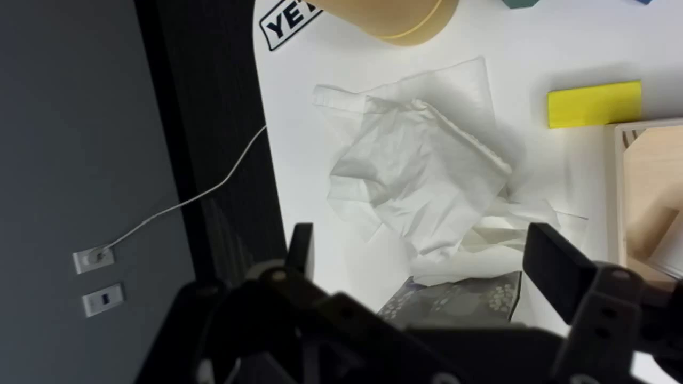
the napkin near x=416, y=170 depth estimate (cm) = 32.6
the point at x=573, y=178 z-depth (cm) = 33.0
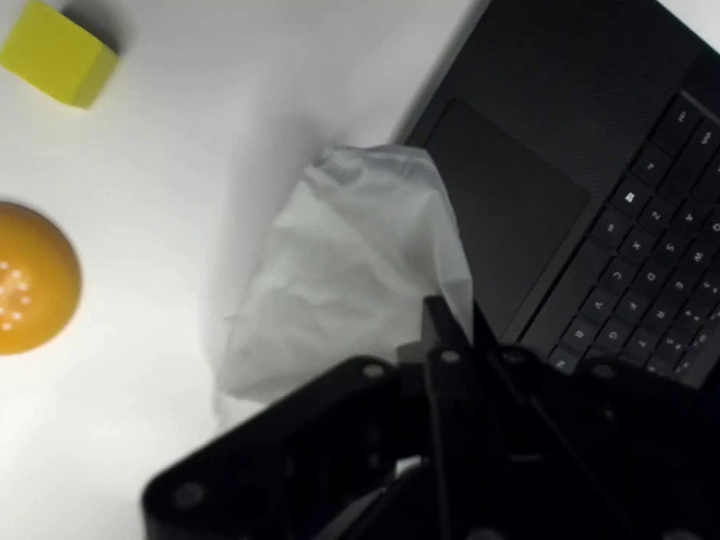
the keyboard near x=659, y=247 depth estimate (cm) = 30.6
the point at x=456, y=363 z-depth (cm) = 12.5
